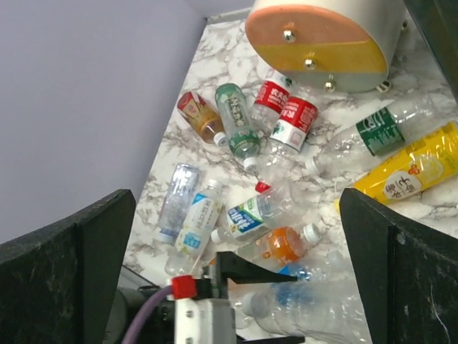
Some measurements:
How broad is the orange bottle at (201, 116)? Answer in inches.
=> The orange bottle at (201, 116) has a width of 2.4 inches.
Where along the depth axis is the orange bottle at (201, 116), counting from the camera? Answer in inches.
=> From the lens, the orange bottle at (201, 116) is about 31.7 inches away.
